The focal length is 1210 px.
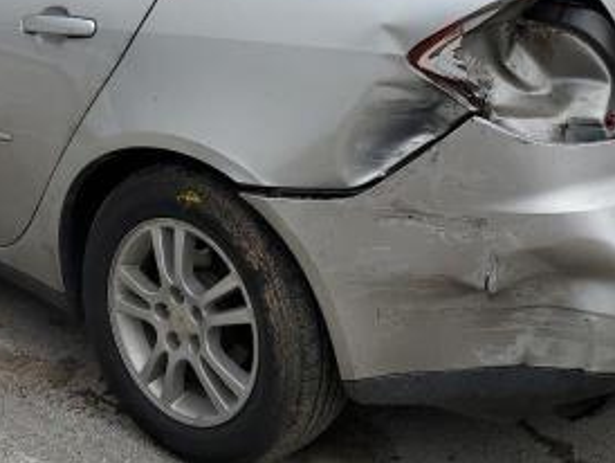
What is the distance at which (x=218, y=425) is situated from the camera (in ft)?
9.27

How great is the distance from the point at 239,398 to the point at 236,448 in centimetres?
12

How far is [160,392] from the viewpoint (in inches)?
117

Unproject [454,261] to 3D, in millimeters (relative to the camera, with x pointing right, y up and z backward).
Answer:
(282, -57, -2391)

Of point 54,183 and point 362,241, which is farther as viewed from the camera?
point 54,183

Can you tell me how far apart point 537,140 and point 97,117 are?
1069 millimetres

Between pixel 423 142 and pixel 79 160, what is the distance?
960 mm

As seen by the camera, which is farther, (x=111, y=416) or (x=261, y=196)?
(x=111, y=416)

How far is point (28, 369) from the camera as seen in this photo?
346cm

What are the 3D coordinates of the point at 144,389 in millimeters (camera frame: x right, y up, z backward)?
(-401, -389, -2987)

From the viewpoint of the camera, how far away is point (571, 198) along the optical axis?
232 cm

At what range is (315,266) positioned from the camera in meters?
2.52

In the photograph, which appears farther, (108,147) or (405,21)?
(108,147)

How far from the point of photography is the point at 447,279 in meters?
2.41

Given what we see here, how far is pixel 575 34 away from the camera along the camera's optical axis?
2.39 m

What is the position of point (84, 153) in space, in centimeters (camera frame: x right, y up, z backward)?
(-54, 19, -290)

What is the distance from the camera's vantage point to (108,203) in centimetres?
290

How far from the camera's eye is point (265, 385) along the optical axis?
8.79ft

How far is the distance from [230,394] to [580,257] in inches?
35.6

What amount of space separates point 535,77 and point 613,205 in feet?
0.94

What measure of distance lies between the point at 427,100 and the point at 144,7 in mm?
795
